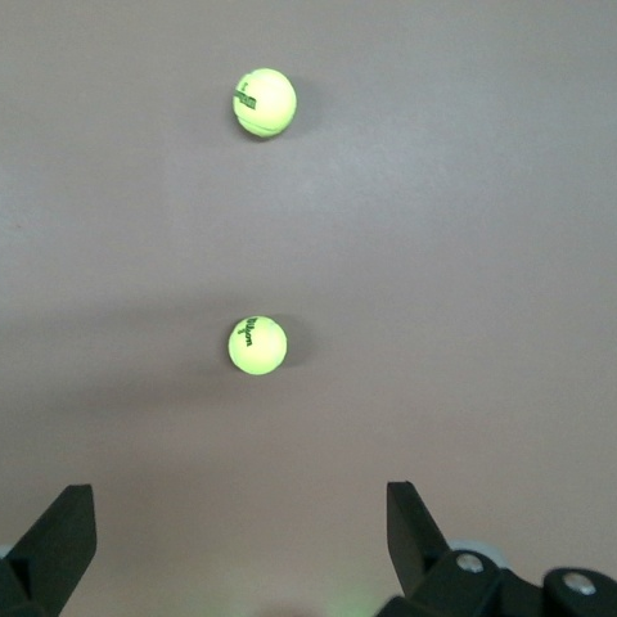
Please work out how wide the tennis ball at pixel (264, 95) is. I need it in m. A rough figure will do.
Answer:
around 0.07 m
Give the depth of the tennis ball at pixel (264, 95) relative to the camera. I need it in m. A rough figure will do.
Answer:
around 0.52 m
